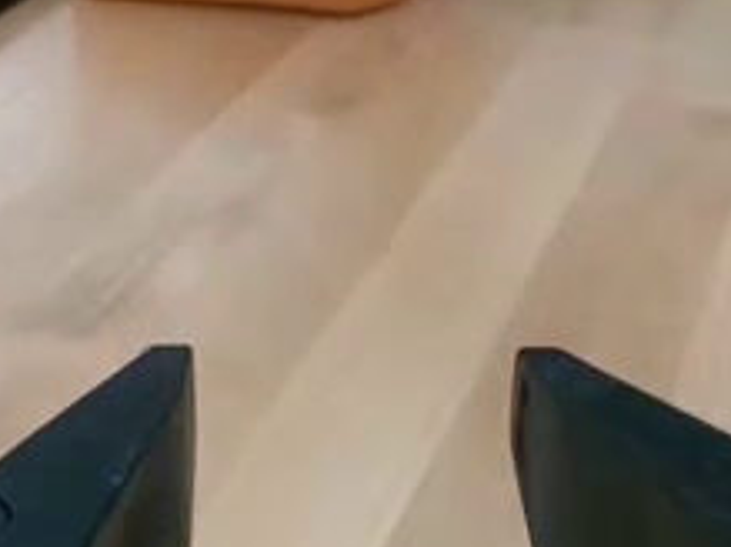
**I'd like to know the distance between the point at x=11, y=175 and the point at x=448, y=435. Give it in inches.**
8.0 in.

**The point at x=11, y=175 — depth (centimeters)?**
39.0 cm.

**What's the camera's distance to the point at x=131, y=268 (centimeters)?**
34.0 cm.

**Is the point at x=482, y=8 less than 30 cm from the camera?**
No.

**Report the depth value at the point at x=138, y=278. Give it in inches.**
13.3 in.

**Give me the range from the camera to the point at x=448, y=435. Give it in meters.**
0.277 m.

